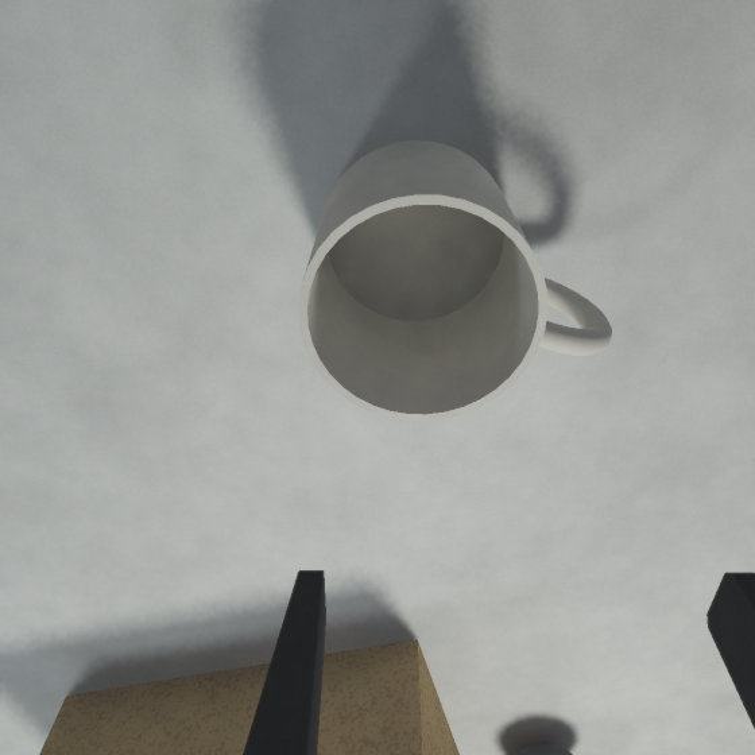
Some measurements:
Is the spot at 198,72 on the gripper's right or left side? Left.
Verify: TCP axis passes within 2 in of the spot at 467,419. No.
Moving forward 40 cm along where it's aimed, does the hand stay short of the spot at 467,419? No.
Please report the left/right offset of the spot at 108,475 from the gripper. Left: 0.175 m.
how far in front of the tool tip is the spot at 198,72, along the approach 0.190 m.
